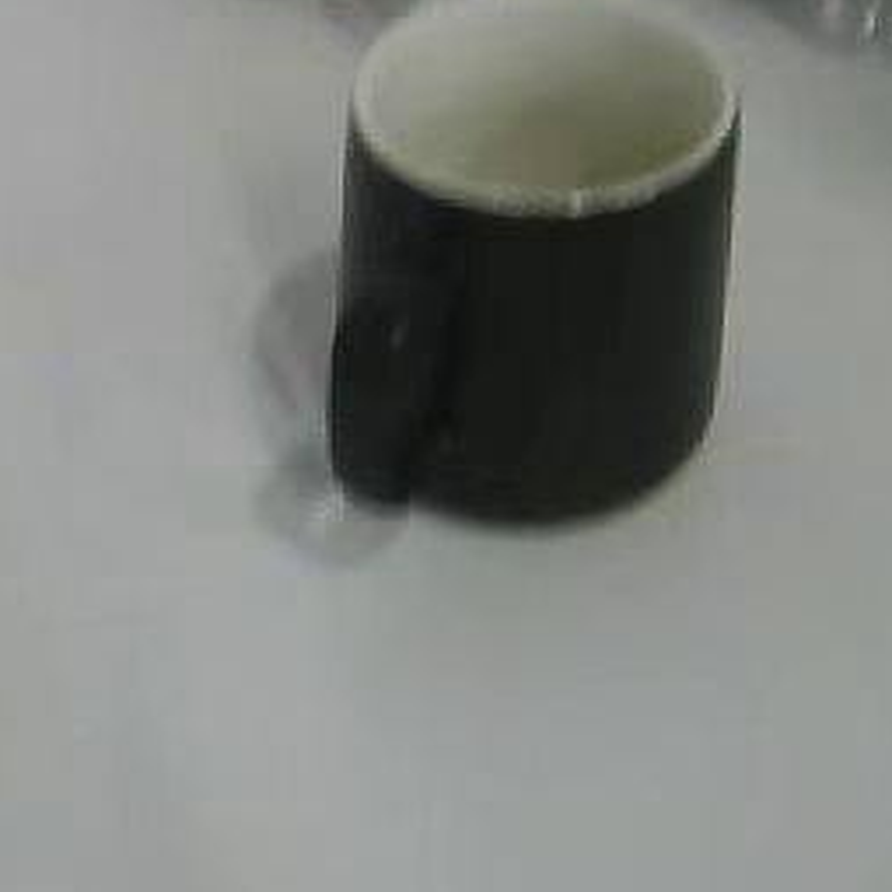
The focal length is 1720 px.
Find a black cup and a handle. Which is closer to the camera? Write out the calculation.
Black cup: at (543, 131), depth ~ 39.4 cm
Handle: at (393, 323), depth ~ 34.4 cm
Comparison: 34.4 < 39.4
Closer: handle
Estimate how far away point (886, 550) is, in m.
0.384
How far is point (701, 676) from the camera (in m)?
0.364
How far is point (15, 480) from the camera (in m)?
0.416
